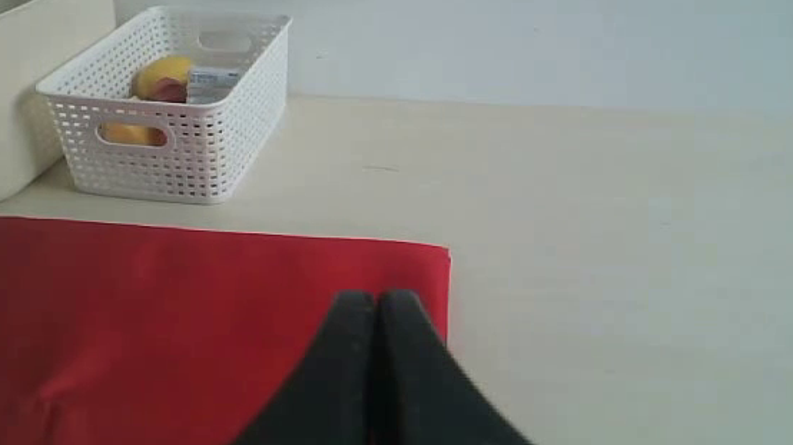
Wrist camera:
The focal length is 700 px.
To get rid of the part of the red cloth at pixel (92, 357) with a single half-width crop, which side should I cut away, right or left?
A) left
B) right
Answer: A)
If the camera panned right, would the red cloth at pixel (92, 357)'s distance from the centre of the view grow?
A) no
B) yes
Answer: B)
